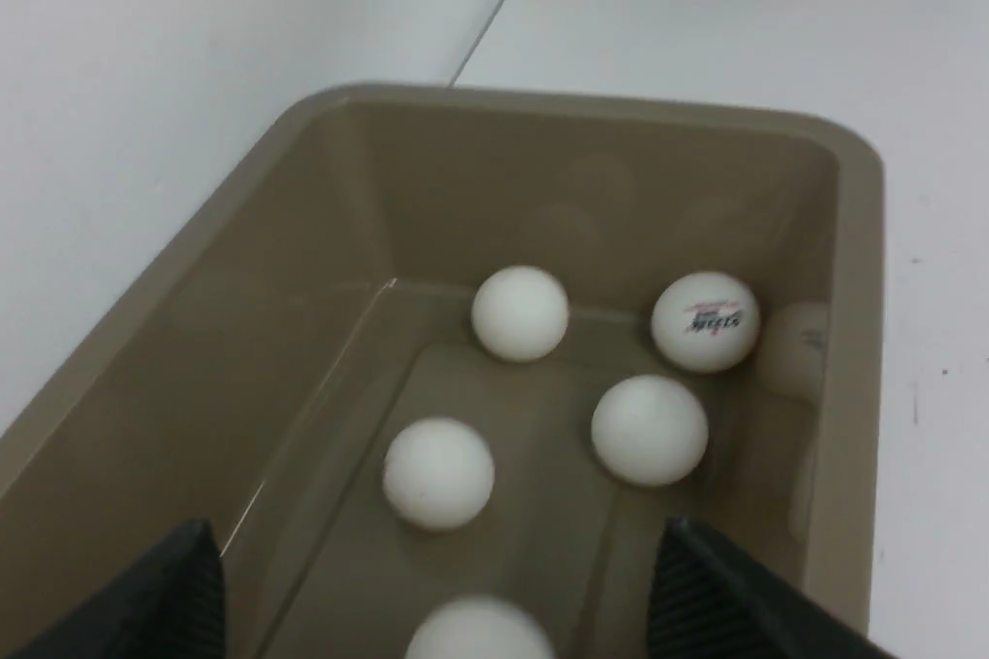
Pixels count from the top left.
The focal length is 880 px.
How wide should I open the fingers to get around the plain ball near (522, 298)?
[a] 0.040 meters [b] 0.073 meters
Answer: a
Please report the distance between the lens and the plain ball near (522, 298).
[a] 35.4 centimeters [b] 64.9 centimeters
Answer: a
